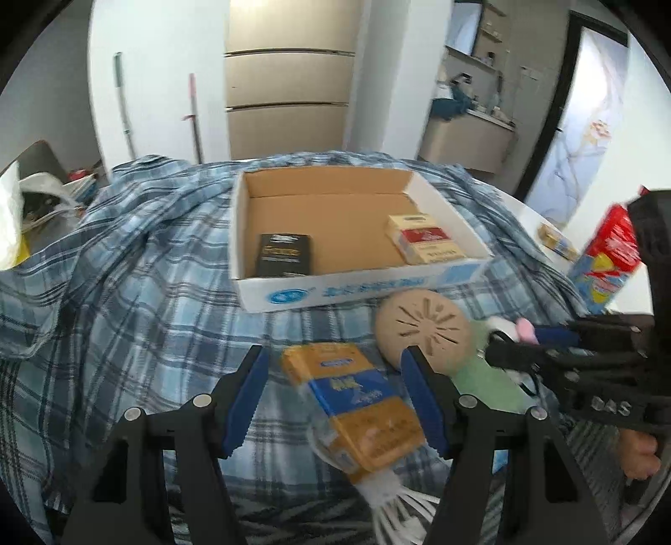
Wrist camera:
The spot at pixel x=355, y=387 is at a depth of 5.3 inches.
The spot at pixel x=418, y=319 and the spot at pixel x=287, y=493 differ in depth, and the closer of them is the spot at pixel x=287, y=493.
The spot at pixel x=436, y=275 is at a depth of 8.7 inches.
